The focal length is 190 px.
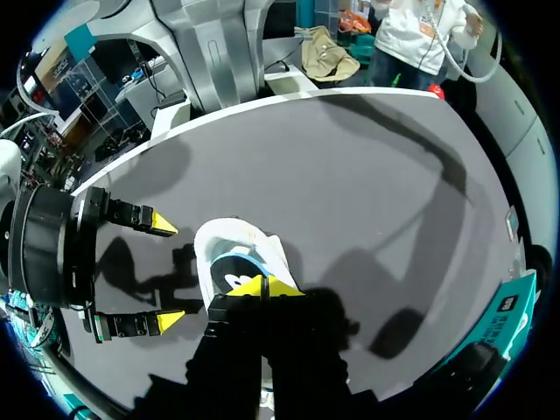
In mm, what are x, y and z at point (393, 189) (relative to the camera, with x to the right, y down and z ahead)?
(200, -32, 260)

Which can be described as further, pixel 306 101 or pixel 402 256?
pixel 306 101

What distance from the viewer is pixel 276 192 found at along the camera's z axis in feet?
0.896

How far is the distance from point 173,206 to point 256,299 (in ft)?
0.833

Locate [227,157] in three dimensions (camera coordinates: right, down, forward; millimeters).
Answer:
(-79, -89, 308)

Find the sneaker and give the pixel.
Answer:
[228, 250]

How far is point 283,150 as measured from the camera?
0.305m

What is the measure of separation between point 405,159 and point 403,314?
274 millimetres

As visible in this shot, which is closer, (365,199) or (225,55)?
(365,199)

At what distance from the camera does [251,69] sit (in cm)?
54.2

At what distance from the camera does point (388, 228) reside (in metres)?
0.236

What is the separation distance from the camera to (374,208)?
251mm

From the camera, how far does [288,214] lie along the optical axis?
258 millimetres

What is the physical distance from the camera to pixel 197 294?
0.729 feet

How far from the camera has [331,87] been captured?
1.207m

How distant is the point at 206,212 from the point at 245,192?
2.60 inches

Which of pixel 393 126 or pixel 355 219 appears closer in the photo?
pixel 355 219

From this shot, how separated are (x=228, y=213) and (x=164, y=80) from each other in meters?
0.969
